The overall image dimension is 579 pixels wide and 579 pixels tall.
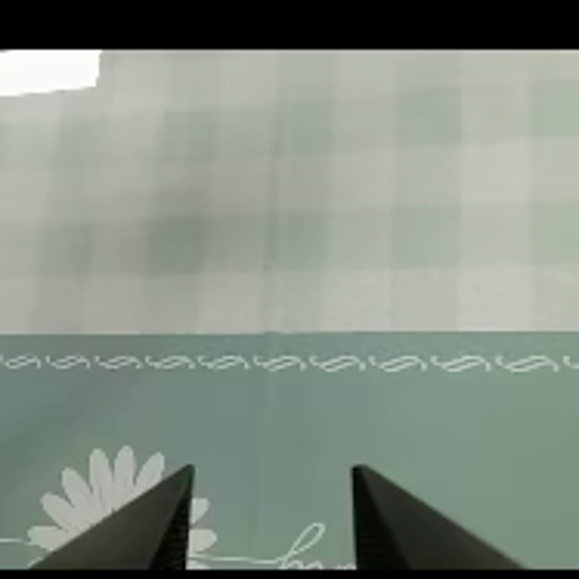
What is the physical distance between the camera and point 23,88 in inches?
21.38

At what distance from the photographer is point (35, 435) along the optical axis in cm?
44.5

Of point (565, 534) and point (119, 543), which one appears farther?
point (565, 534)

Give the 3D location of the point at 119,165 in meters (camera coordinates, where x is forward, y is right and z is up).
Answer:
(0.502, -0.119, 0.086)

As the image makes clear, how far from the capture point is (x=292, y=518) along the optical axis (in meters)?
0.393

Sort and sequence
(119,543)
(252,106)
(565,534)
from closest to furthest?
(119,543) < (565,534) < (252,106)

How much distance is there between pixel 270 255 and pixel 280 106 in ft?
0.350

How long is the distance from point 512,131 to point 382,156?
0.078 meters

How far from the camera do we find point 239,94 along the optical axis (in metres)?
0.498

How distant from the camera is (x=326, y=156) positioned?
467 mm

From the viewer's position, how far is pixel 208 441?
41.9cm

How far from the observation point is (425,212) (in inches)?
17.28

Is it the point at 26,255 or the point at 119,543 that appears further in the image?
the point at 26,255

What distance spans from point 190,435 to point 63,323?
0.121m

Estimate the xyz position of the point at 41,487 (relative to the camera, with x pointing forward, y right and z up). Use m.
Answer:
(0.432, -0.155, -0.124)

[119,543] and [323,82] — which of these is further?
[323,82]

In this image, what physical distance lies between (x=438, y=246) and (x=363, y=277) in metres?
0.047

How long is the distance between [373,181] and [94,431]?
0.236 m

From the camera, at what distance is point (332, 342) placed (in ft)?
1.388

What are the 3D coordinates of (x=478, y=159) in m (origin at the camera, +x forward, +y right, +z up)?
(0.443, 0.114, 0.078)

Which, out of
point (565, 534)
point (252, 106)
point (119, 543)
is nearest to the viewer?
point (119, 543)

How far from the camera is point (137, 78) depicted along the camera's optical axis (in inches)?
20.54

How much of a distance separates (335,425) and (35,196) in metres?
0.273
